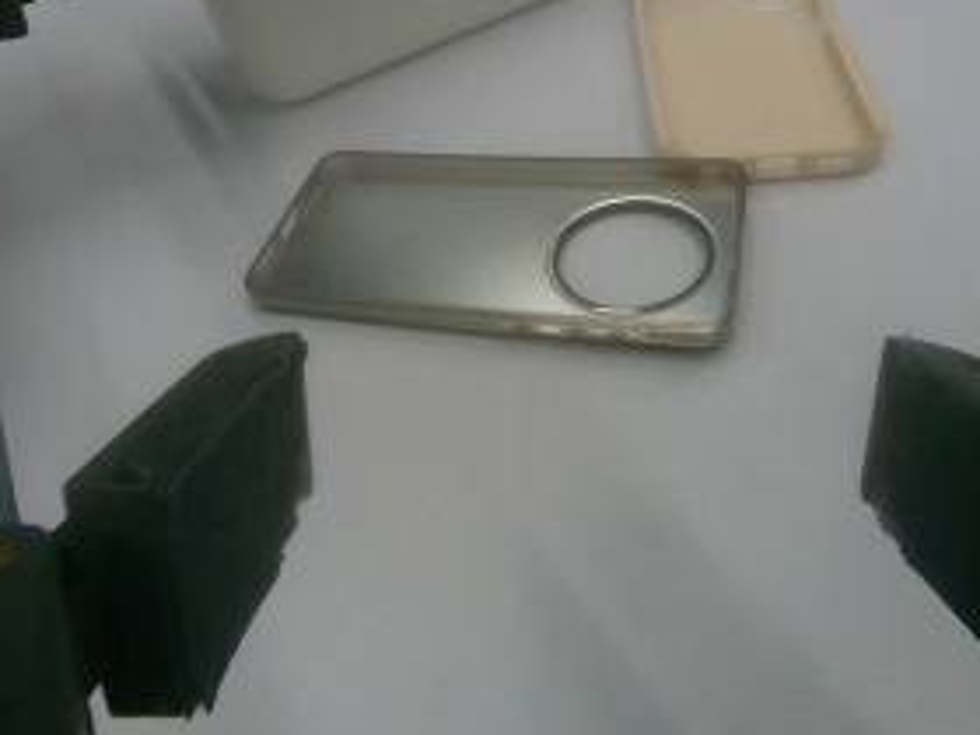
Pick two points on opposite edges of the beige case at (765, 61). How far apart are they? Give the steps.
Actual span ≈ 8.3 cm
Opposite edges: (644, 74), (849, 53)
Span in pixels = √((849 − 644)² + (74 − 53)²) = 206 px
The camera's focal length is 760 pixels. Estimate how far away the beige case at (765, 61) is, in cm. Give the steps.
Depth = focal length × actual span ÷ span in pixels = 760 × 8.3 ÷ 206 = 30.6 cm
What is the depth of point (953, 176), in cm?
26.3
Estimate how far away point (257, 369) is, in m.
0.086
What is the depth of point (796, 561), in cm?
18.6
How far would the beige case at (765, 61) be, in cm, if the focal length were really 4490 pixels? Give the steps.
Depth = focal length × actual span ÷ span in pixels = 4490 × 8.3 ÷ 206 = 180.9 cm
